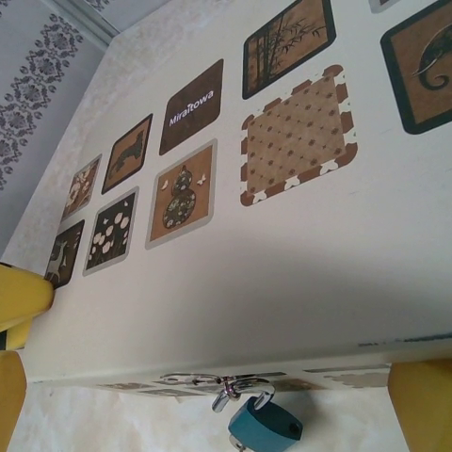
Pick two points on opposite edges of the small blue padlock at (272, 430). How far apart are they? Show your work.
Real size ~ 2.8 cm
Edge pixels: (231, 418), (299, 438)
Size in the image = sqrt((299 - 231)**2 + (438 - 418)**2) = 71 px
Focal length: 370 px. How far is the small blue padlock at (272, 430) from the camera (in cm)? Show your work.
Depth = focal length * real size / size in the image = 370 * 2.8 / 71 = 14.6 cm
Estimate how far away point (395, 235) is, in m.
0.080
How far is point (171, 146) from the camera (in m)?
0.169
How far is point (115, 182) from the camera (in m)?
0.199
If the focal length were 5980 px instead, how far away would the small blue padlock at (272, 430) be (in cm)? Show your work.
Depth = focal length * real size / size in the image = 5980 * 2.8 / 71 = 235.8 cm
